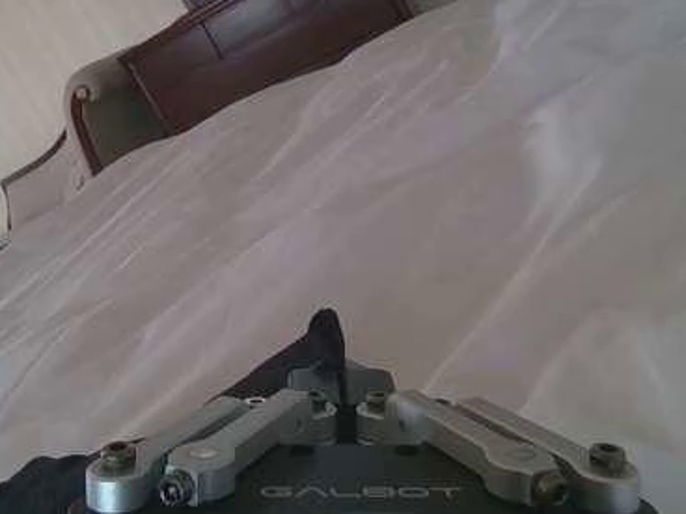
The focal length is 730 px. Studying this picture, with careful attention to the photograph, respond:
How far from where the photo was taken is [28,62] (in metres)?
3.504

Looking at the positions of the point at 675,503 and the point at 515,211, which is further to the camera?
the point at 515,211

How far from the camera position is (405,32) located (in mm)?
1217

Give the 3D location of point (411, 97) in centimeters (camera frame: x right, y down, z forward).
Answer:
(6.9, -16.3, 74.2)

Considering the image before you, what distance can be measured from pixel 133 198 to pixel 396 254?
2.256 ft

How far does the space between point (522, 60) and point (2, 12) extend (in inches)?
137.29

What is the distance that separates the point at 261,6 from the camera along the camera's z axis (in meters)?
2.797

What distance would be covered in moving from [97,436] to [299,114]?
65.9 centimetres

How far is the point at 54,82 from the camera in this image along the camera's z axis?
3536 millimetres

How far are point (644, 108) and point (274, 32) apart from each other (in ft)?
8.454

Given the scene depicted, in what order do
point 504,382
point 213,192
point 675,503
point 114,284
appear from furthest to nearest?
1. point 213,192
2. point 114,284
3. point 504,382
4. point 675,503

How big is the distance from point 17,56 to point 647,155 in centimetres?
371.6

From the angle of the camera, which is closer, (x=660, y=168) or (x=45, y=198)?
(x=660, y=168)

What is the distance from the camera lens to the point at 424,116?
0.651 meters

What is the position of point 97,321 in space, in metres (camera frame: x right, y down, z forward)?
(-0.193, 0.051, 0.568)

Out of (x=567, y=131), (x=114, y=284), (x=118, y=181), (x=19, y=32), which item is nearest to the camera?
(x=567, y=131)

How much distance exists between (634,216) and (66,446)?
1.058 feet

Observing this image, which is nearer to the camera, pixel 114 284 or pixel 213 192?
pixel 114 284

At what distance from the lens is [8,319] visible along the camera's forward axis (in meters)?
0.791

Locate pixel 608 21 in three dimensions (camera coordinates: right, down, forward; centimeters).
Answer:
(21.9, -19.5, 60.2)

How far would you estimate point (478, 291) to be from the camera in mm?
364

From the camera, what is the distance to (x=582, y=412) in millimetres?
250

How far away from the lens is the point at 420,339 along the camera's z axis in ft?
1.162
